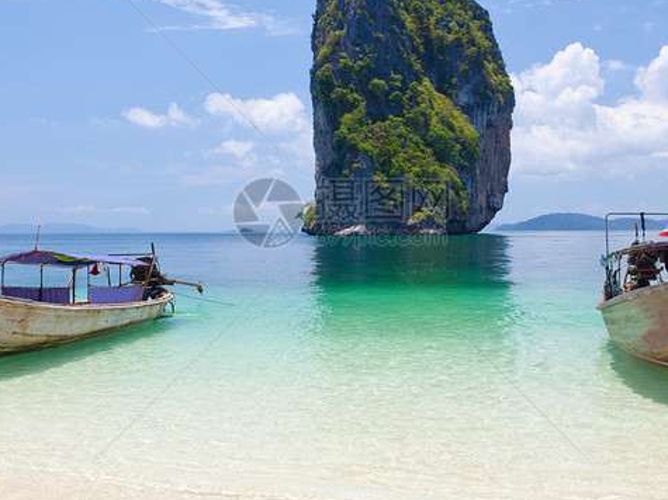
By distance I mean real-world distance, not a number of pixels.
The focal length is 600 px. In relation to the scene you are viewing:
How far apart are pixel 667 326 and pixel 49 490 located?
825 cm

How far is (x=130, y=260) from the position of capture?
1538cm

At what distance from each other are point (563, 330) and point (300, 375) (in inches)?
280

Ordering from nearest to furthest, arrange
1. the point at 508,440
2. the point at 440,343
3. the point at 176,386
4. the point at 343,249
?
the point at 508,440 < the point at 176,386 < the point at 440,343 < the point at 343,249

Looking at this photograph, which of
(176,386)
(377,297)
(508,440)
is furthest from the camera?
(377,297)

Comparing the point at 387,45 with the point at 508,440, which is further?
the point at 387,45

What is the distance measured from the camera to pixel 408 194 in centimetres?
6768

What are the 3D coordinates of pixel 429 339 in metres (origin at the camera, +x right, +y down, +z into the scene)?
(2.09, 1.91, 13.15)

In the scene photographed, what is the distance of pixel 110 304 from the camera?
1416 centimetres

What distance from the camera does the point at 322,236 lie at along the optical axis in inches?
3046

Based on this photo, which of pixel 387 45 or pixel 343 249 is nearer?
pixel 343 249

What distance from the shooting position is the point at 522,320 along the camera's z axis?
15569 millimetres

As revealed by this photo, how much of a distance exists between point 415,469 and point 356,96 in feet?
215

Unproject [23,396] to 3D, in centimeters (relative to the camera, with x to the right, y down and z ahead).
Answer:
(-451, 211, 894)

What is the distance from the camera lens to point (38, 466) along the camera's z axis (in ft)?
20.7

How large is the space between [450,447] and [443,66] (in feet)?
255

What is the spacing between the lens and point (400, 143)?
68.3 metres

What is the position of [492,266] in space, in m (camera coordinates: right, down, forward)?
(9.22, 0.85, 34.68)

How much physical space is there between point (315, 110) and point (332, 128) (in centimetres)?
662

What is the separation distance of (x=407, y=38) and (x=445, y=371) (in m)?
70.8

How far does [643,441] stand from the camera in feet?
22.4

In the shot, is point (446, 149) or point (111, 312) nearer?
point (111, 312)

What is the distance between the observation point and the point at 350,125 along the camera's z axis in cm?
6766
